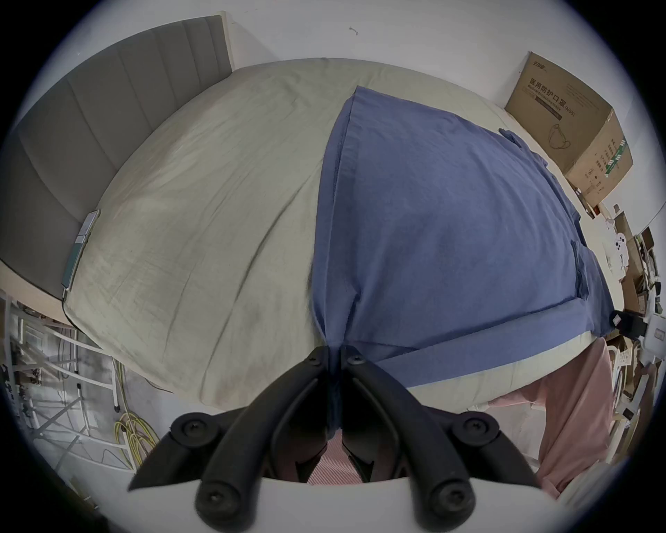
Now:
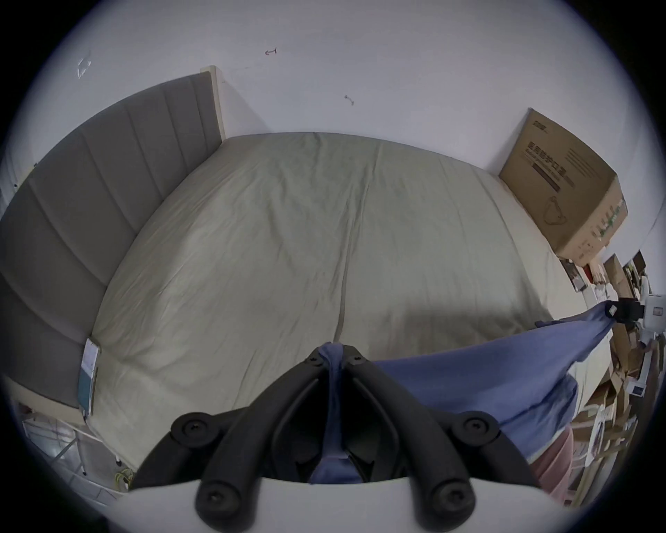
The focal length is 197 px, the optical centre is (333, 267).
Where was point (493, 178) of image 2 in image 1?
[500, 109]
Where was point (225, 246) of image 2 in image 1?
[244, 106]
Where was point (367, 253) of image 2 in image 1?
[376, 103]
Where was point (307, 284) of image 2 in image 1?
[321, 111]
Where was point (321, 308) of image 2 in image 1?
[334, 121]
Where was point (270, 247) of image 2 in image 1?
[286, 100]
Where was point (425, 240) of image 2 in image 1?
[429, 108]
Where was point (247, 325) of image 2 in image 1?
[262, 134]
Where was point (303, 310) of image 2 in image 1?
[317, 122]
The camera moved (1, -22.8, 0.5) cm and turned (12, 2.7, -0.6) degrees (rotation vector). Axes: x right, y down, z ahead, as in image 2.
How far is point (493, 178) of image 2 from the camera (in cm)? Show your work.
Match in image 1: (500, 109)
Lens distortion: too large to triangulate
Estimated depth ≈ 74.3 cm
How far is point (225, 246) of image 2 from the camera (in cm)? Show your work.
Match in image 1: (244, 106)
Lens distortion: too large to triangulate
Estimated depth ≈ 33.9 cm
